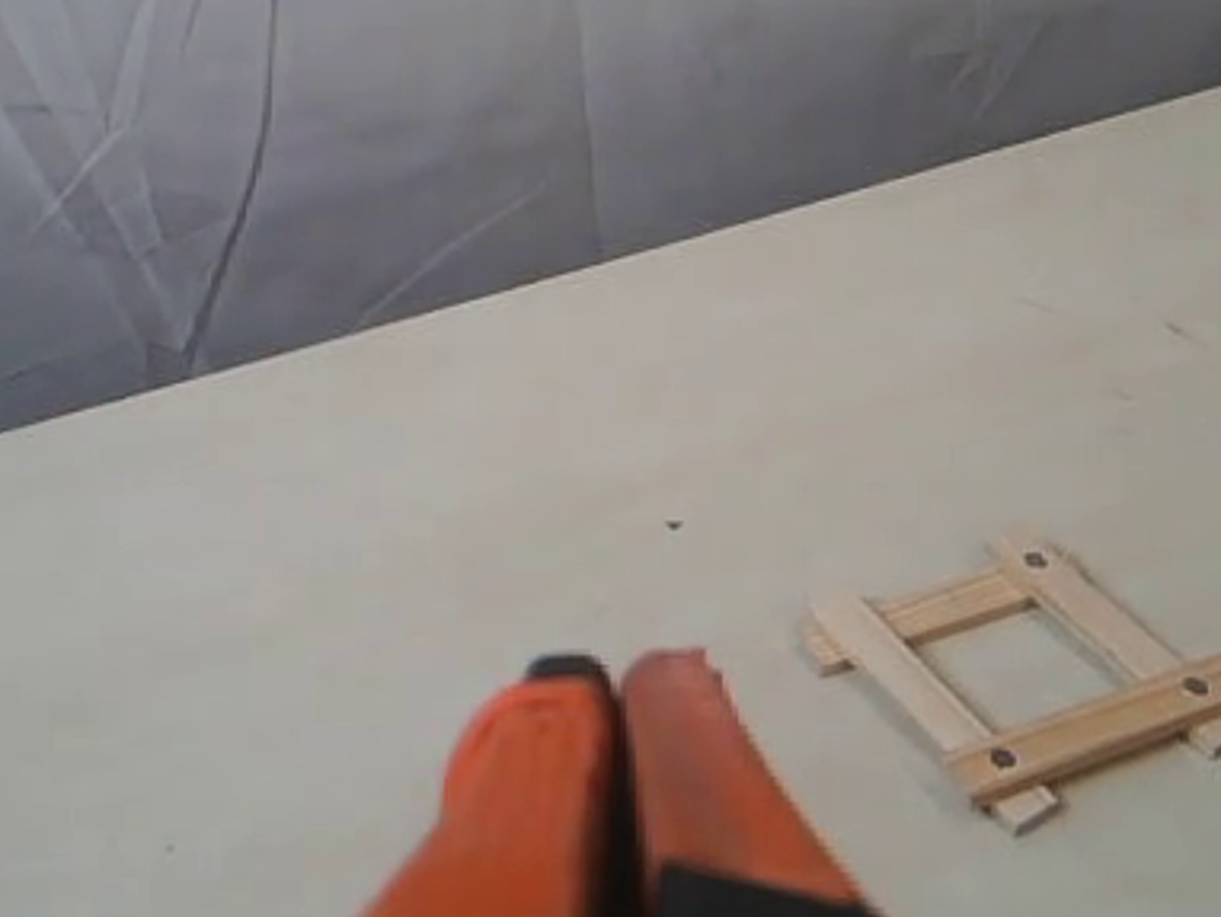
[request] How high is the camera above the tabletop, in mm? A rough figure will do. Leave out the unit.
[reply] 425
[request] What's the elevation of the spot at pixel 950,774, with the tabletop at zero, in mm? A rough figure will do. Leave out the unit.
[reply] 0
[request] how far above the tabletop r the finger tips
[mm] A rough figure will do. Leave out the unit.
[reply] 330
